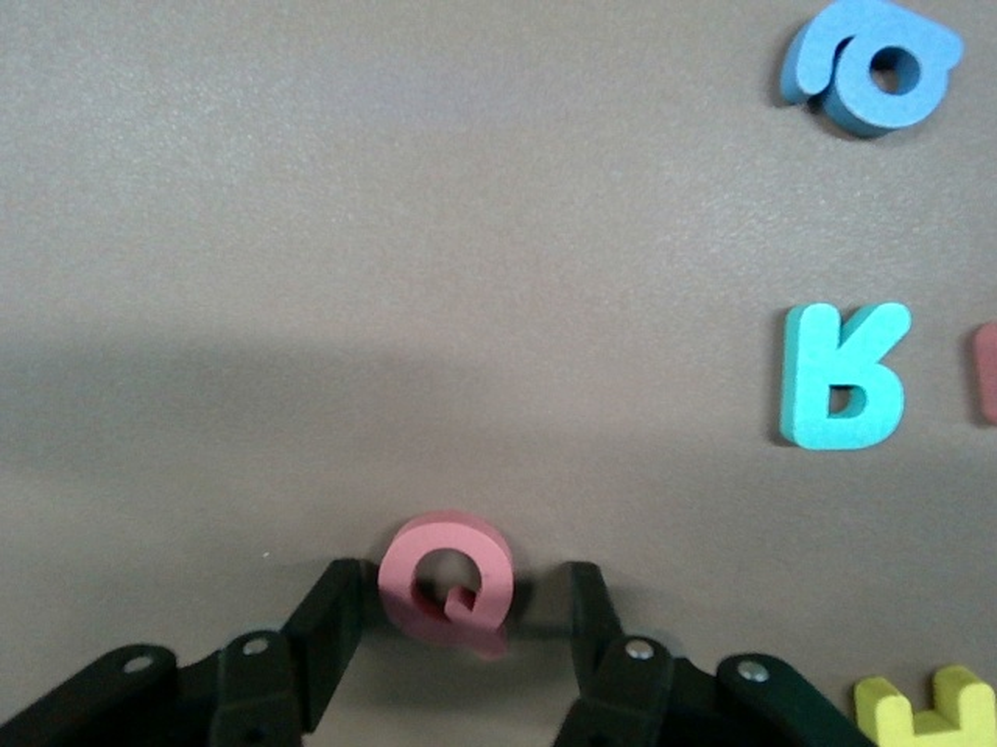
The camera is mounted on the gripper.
In reality, the teal letter at (829, 354) is 26 mm wide.
The blue letter at (884, 35) is at a depth of 130 mm.
